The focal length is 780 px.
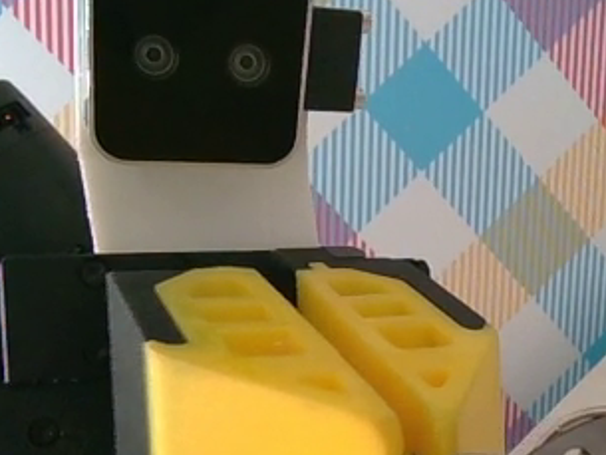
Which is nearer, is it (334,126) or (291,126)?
(291,126)

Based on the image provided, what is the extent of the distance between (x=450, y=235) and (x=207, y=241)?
2.030 feet

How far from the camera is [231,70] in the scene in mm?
166

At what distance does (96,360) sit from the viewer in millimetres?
159

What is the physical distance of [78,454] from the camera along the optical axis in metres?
0.16

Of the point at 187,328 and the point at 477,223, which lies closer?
the point at 187,328

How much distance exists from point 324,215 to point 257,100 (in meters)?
0.59

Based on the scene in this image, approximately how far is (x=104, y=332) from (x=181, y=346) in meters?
0.06

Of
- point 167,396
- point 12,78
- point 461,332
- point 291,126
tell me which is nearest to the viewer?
point 167,396

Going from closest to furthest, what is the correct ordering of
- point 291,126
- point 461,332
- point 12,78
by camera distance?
point 461,332, point 291,126, point 12,78

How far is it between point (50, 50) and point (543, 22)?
1.509 ft

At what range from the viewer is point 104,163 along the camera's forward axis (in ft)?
0.55

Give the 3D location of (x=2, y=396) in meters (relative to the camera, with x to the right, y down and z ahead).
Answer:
(-0.056, 0.032, 0.153)

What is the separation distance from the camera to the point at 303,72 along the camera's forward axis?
0.17 meters

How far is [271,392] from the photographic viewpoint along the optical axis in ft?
0.32

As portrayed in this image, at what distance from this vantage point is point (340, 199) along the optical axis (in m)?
0.76

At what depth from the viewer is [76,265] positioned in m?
0.16

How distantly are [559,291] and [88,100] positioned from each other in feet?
2.30

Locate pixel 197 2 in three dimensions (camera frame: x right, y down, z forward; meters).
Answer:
(-0.020, -0.043, 0.160)

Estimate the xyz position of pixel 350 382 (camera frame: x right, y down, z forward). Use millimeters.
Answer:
(6, 21, 102)

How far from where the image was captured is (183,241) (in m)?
0.18
